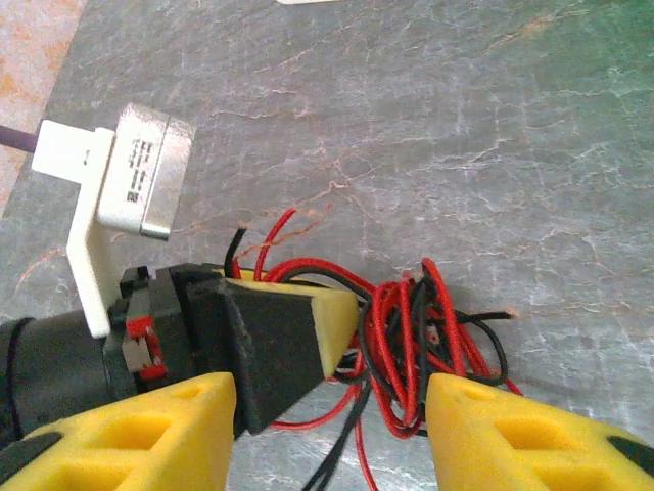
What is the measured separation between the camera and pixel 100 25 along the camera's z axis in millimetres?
474

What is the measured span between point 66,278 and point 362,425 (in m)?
0.331

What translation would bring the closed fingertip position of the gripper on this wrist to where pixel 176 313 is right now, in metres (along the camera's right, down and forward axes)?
(-0.048, -0.013, 0.028)

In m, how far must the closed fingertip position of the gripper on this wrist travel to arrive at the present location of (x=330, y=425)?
0.158

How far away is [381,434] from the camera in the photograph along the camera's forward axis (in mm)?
219

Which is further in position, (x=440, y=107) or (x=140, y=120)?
(x=440, y=107)

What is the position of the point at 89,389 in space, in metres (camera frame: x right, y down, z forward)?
(-0.079, 0.048, 0.129)

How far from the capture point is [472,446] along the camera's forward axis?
6.6 centimetres

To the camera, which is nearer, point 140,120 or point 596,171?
point 140,120

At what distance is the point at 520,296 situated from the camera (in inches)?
7.96

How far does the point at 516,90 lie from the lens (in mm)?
226

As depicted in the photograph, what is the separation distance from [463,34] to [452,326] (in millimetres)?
187

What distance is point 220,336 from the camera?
148mm

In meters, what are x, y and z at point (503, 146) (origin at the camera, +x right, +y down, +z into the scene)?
(0.096, -0.053, 0.223)

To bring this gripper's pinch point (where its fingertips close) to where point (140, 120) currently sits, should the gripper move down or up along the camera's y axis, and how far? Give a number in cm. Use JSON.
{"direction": "up", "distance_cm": 7.4}

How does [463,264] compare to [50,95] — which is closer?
[463,264]

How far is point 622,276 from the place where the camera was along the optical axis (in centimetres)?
18.4

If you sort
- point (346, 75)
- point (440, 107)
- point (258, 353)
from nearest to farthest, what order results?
point (258, 353)
point (440, 107)
point (346, 75)

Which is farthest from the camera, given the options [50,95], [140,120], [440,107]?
[50,95]

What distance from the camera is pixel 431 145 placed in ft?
0.796

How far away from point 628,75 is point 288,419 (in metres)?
0.268

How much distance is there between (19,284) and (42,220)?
2.88 inches

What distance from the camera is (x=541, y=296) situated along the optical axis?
198 mm

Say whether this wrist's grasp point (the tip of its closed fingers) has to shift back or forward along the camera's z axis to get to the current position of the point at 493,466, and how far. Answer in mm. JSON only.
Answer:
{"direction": "back", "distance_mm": 35}

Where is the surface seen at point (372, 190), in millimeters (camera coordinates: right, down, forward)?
(26, -33, 255)

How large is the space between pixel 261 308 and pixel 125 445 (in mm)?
78

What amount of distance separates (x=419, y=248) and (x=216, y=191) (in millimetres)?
174
